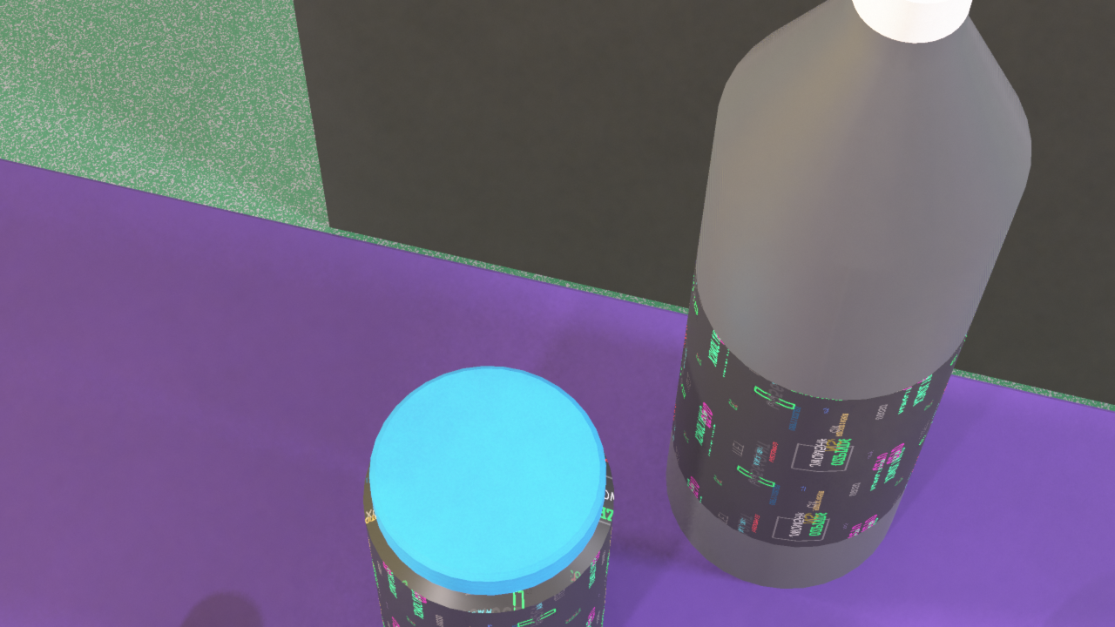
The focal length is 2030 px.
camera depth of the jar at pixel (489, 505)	618 mm.
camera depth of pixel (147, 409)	780 mm.
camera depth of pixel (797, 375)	605 mm.
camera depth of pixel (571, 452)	627 mm.
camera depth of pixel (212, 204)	1549 mm.
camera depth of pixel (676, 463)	732 mm.
